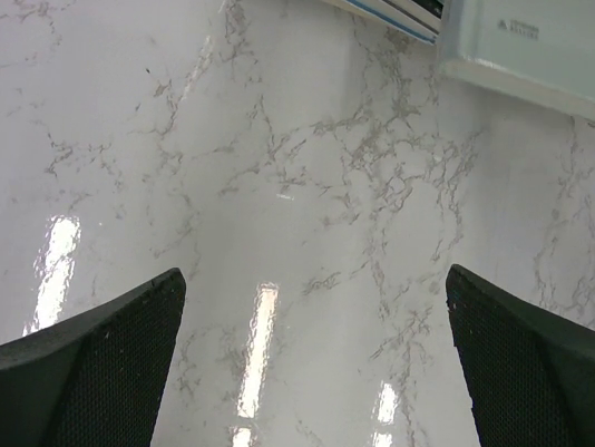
measured depth of the surface at [591, 171]: 52.0 centimetres
depth to the surface at [403, 198]: 42.0 centimetres
the surface at [7, 444] distance from viewpoint: 6.9 centimetres
further back: the surface at [265, 42] or the surface at [464, 278]: the surface at [265, 42]
the surface at [255, 114] depth value: 37.0 centimetres
the surface at [380, 157] z distance from camera: 41.2 centimetres
the surface at [591, 171] / the surface at [265, 42] distance: 42.7 centimetres
